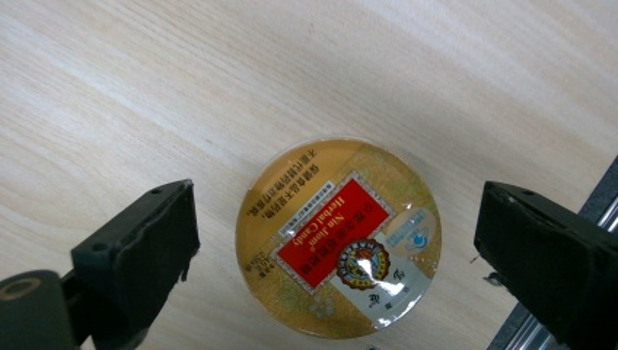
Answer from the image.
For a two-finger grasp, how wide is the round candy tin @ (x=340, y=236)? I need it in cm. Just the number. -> 6.7
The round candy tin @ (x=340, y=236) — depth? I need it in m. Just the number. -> 0.107
